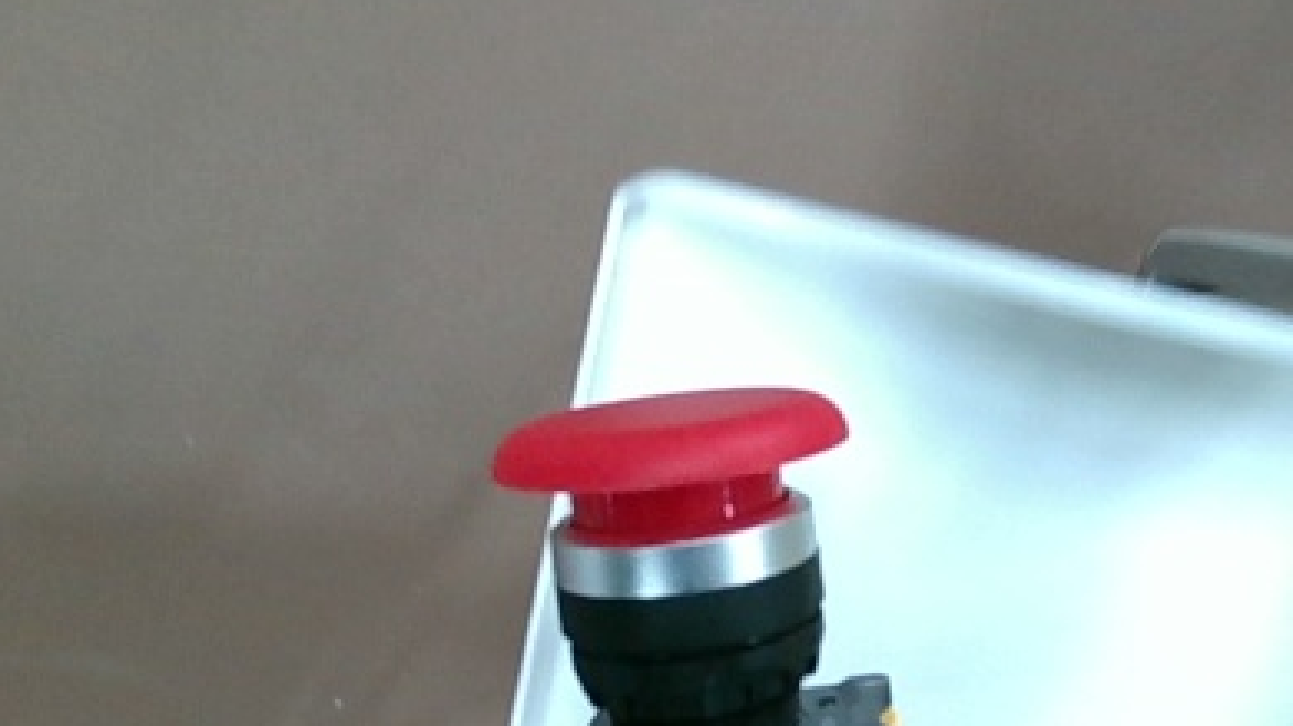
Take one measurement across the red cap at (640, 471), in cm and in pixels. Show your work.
Physical size ~ 3.5 cm
Opposite edges: (514, 487), (826, 448)
Apparent size = sqrt((826 - 514)**2 + (487 - 448)**2) = 314 px
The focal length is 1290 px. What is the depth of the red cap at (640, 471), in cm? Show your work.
Depth = focal length * physical size / apparent size = 1290 * 3.5 / 314 = 14.4 cm
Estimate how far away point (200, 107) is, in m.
0.38
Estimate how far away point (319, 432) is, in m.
0.40
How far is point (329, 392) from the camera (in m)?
0.39
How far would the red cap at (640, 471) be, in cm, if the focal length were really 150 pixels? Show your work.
Depth = focal length * physical size / apparent size = 150 * 3.5 / 314 = 1.7 cm
